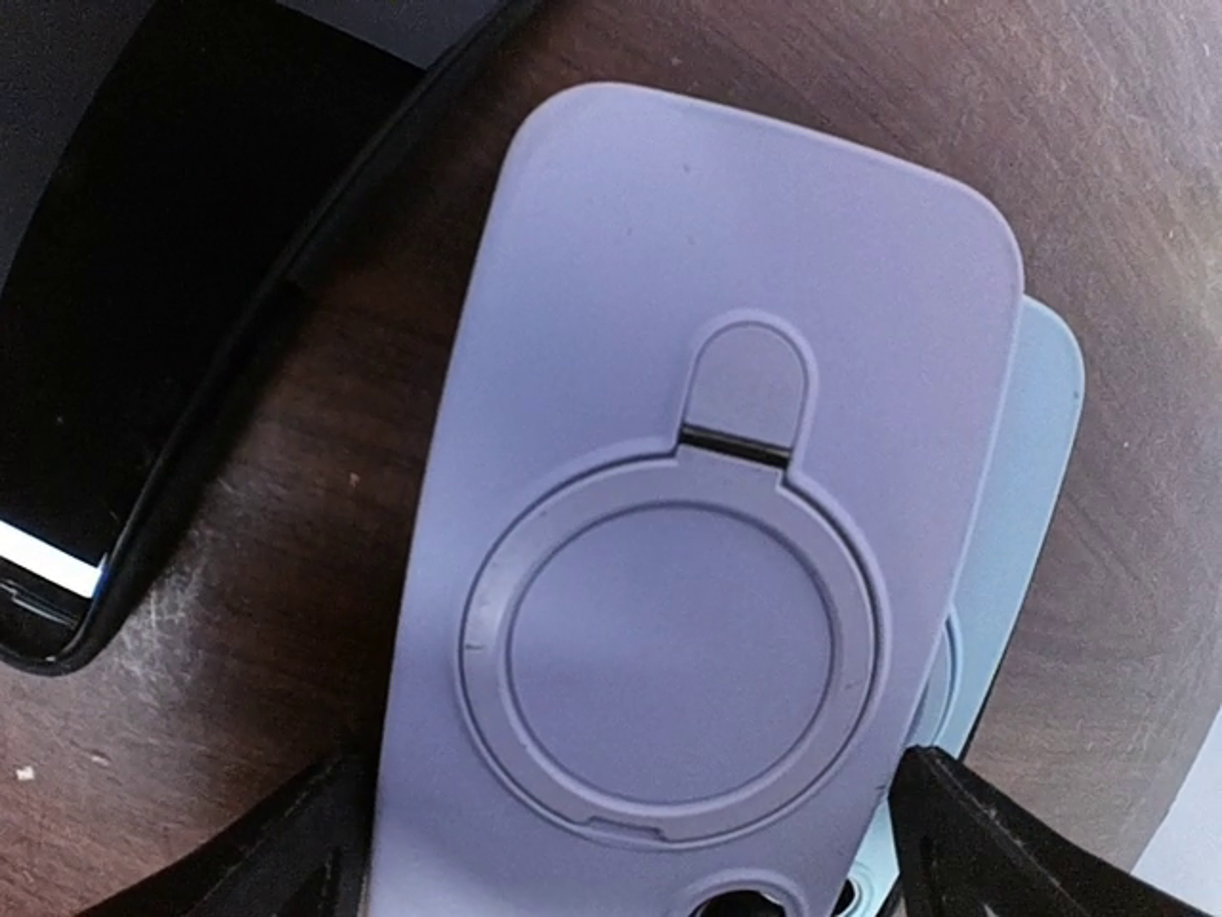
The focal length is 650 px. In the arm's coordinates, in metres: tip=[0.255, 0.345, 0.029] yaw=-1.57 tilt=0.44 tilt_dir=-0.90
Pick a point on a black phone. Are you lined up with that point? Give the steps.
Black phone: at (193, 144)
Where the gripper would land: (630, 800)
Error right in the image ≈ -0.055 m
Error up in the image ≈ 0.098 m
Image right, in the arm's axes = (cos(yaw), sin(yaw)) = (cos(-1.57), sin(-1.57)) = (0.001, -1.000)
Image up, in the arm's axes = (-sin(yaw), cos(yaw)) = (1.000, 0.001)
Move = error right * image right + error up * image up = -0.055 * (0.001, -1.000) + 0.098 * (1.000, 0.001) = (0.098, 0.055) m
Target = tip + move = (0.255, 0.345) + (0.098, 0.055) = (0.353, 0.400) m
Length of the move = sqrt(0.098^2 + 0.055^2) = 0.112 m
Lined up (within 0.02 m)? 0.112 >= 0.02, so no
